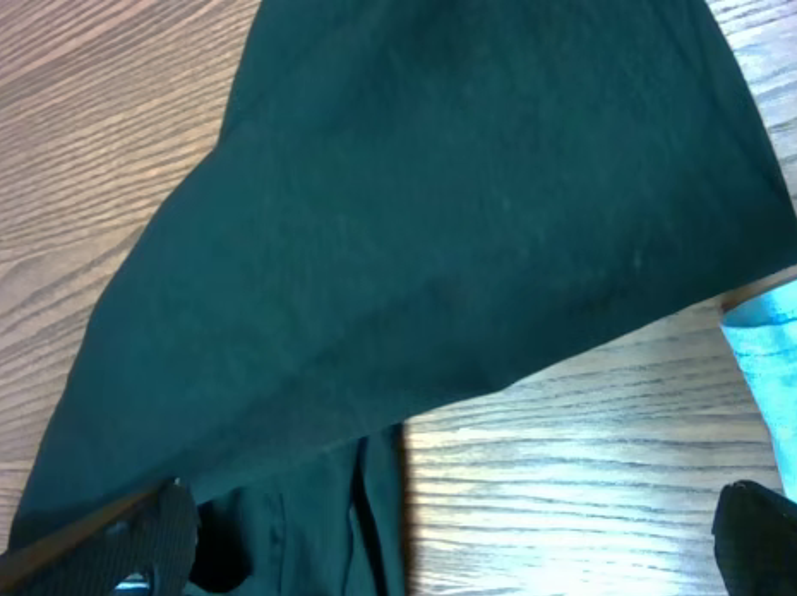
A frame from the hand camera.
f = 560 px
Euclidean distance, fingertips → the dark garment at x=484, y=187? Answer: 5.7 inches
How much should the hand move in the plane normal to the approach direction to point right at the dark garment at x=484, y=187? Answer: right by 0.4 inches, up by 0.9 inches
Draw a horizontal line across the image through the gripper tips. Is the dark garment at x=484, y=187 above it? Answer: yes
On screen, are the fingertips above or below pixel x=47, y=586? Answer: above
